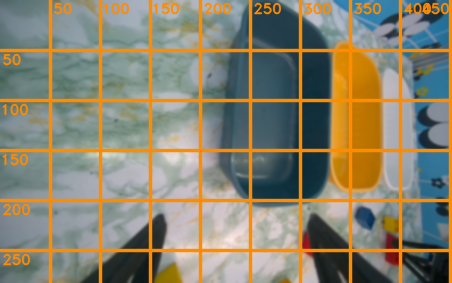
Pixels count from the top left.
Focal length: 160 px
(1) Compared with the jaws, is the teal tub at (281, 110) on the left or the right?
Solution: Right
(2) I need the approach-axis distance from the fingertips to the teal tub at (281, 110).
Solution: Approximately 20.5 centimeters
